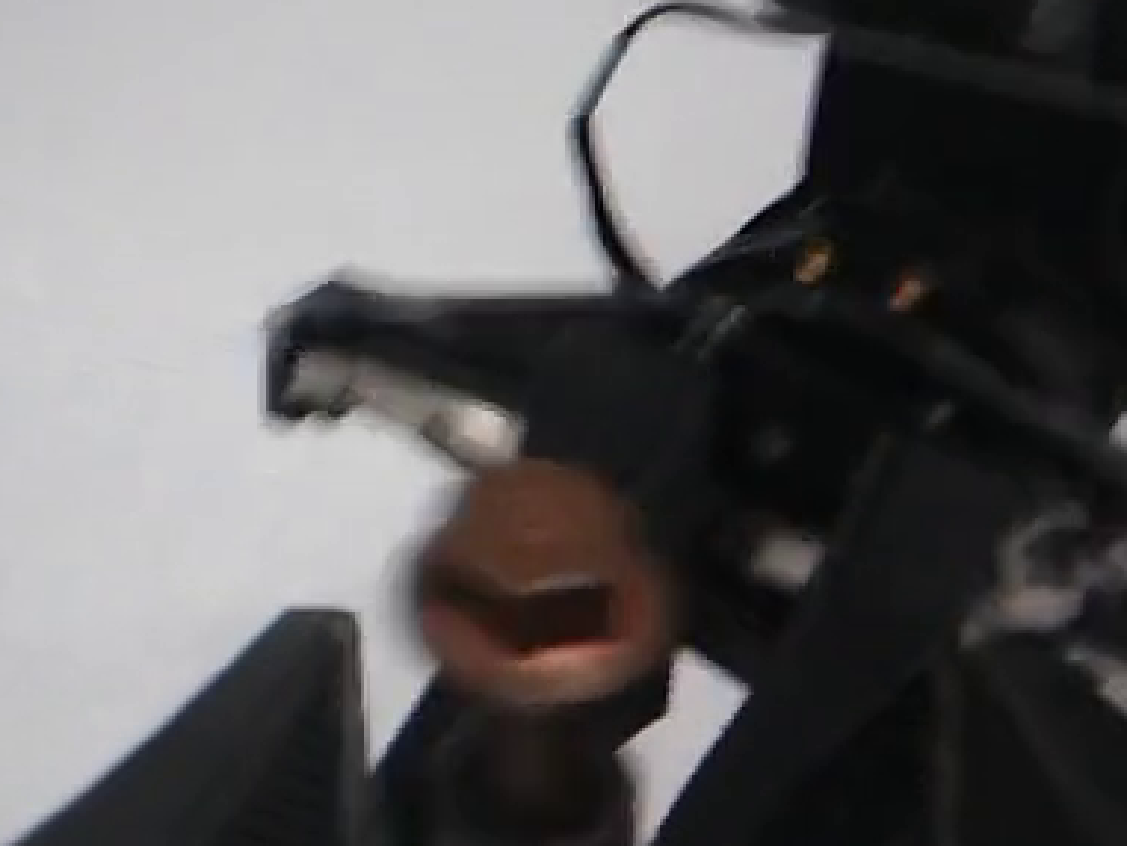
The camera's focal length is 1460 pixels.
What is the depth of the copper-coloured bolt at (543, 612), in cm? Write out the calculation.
True size ≈ 1.7 cm
Opposite edges: (496, 468), (573, 701)
Size in pixels = √((573 − 496)² + (701 − 468)²) = 245 px
Distance = focal length × true size / size in pixels = 1460 × 1.7 / 245 = 10.1 cm
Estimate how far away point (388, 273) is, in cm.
68.6
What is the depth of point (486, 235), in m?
0.668
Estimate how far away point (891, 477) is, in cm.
14.6
